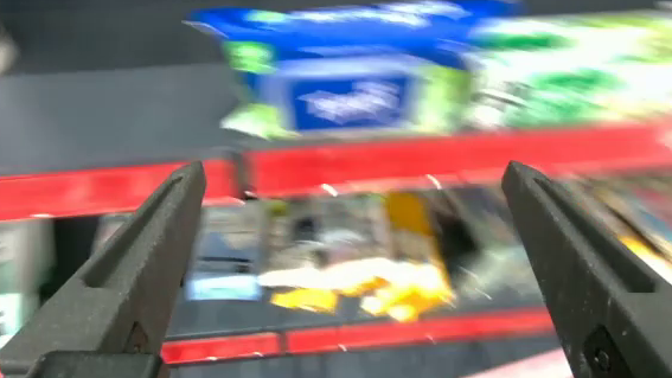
Depth to the point at (511, 90), please. The distance from the camera to the point at (511, 90) is 30.5 cm.
Next: the point at (191, 337) or the blue wipes pack located at (353, 76), which is closer to the camera? Weighing the point at (191, 337) against the blue wipes pack located at (353, 76) for camera distance, the nearer is the blue wipes pack located at (353, 76).
How far back from the lens is the point at (6, 212)? Along the camera's viewing axis, the point at (6, 212) is 32.5 cm out.
Determine whether the point at (531, 77) or the point at (53, 120) is closer to the camera. In the depth comparison of the point at (531, 77) and the point at (53, 120), the closer one is the point at (531, 77).
What is the Euclidean distance between the point at (6, 212) and the blue wipes pack located at (353, 76)? The 3D distance between the point at (6, 212) and the blue wipes pack located at (353, 76) comes to 31.8 cm.
Next, the distance between the point at (602, 42) and the point at (53, 120). The direct distance between the point at (602, 42) and the point at (53, 120) works out to 49.5 cm.
Depth estimate for the point at (474, 132), please. Along the camera's viewing axis, the point at (474, 132) is 32.5 cm out.
In this image, is the point at (602, 42) over 59 cm away from the camera? Return a boolean. false
